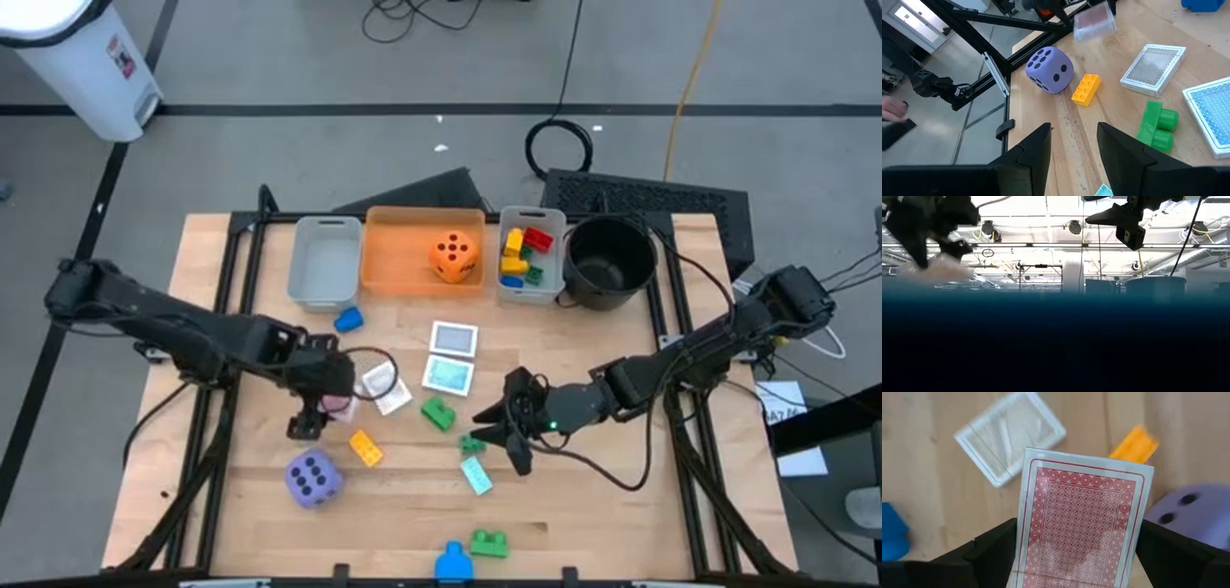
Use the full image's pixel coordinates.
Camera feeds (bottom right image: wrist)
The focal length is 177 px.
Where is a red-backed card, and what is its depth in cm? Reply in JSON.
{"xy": [1083, 522], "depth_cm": 9.1}
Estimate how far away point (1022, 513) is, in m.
0.091
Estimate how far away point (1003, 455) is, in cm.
17.4
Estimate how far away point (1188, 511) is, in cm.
14.9
